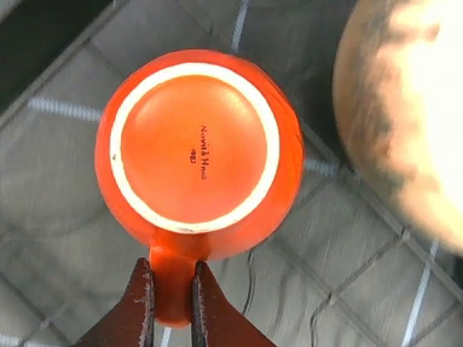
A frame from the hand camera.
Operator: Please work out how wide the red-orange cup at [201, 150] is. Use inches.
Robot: 2.0
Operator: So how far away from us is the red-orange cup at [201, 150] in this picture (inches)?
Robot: 4.1
